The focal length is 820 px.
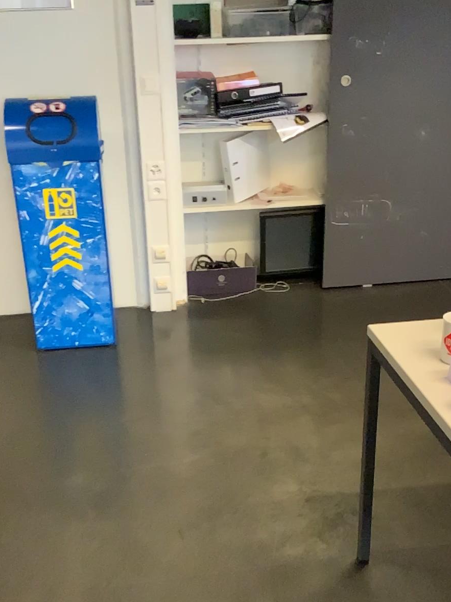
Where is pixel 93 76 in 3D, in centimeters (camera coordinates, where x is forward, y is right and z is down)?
(384, -61, -103)

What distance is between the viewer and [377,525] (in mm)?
2454

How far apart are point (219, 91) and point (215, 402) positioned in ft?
5.55

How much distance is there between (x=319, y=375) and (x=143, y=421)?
80 cm

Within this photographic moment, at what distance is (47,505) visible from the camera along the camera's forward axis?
103 inches

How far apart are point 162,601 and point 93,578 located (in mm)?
226

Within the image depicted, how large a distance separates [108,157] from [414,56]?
1.56 metres

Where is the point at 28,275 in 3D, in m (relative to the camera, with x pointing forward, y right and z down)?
(3.69, -0.89, -0.11)

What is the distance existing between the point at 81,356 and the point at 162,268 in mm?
756

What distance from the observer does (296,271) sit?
4584 millimetres

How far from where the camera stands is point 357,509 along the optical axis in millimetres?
2226

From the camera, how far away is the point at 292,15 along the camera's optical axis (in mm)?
4082

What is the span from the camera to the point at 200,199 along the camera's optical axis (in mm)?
4397

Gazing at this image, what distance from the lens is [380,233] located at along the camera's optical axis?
433 cm

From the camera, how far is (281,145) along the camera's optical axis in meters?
4.41

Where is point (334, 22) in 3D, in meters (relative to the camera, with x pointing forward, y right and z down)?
(3.93, 0.51, -1.30)

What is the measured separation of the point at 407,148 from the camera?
13.8ft
